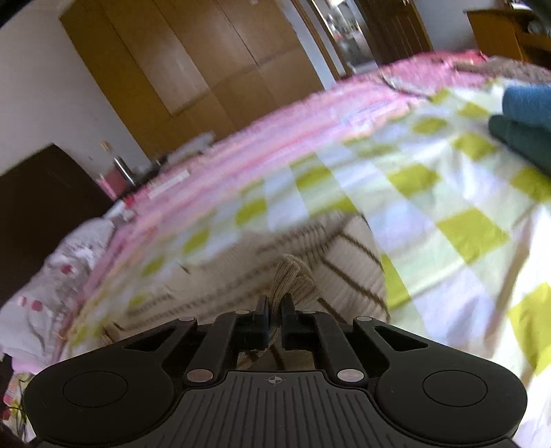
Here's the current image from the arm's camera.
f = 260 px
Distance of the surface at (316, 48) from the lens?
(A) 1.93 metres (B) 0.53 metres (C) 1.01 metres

A

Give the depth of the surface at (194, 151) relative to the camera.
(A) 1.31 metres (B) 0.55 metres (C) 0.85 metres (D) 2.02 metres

A

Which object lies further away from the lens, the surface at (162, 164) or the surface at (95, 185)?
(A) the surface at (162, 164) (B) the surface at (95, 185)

A

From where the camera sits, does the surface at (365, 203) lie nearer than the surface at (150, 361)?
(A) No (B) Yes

A

